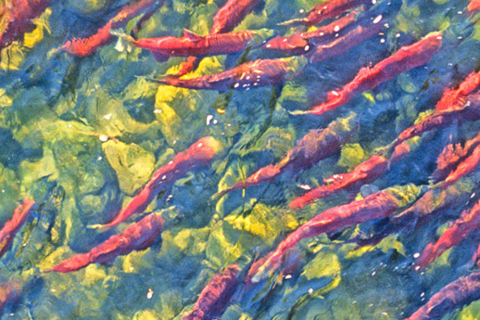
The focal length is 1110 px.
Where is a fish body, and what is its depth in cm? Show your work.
Position in the image: (330, 226)
Endpoints: (249, 269), (399, 193)
Size in pixels = √((399 - 249)² + (269 - 193)²) = 168 px
Actual size ≈ 58.7 cm
Distance from the camera = focal length × actual size / size in pixels = 1110 × 58.7 / 168 = 387.8 cm
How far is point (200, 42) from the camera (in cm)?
394.7
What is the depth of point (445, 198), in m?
3.805
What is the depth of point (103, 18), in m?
4.001
